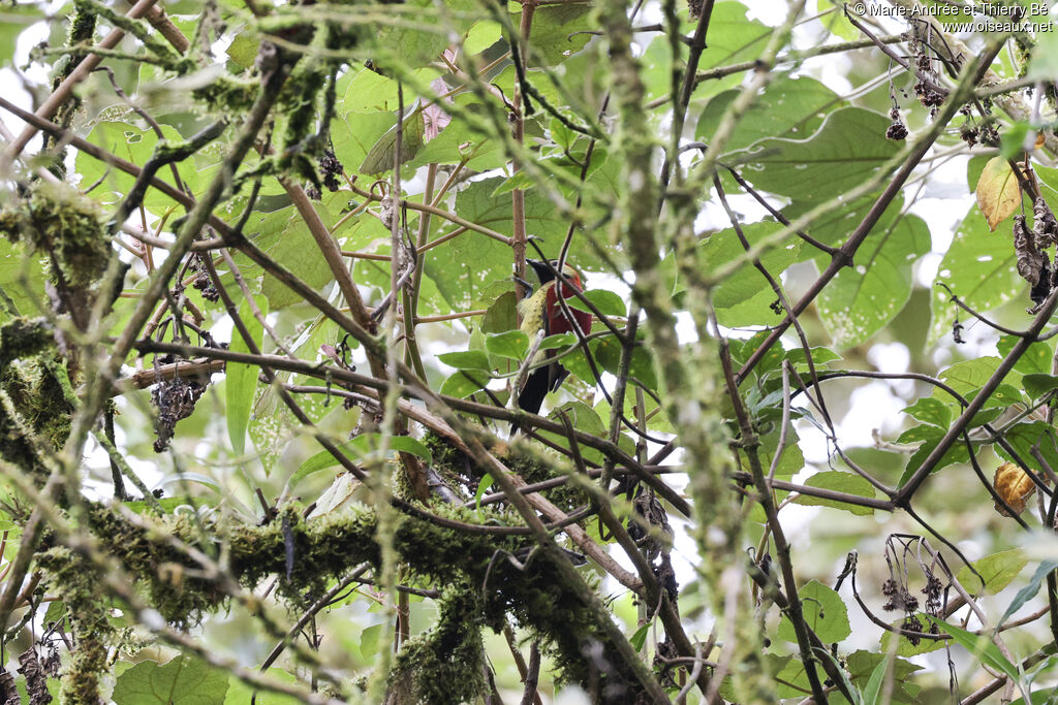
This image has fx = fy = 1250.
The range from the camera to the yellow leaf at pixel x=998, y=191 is 150 centimetres.
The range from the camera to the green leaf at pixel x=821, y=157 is 164 centimetres.
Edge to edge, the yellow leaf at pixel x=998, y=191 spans 5 centimetres.
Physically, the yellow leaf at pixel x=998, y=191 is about 9 centimetres in length.
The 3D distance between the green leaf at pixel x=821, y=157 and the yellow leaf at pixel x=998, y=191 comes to 24 centimetres.
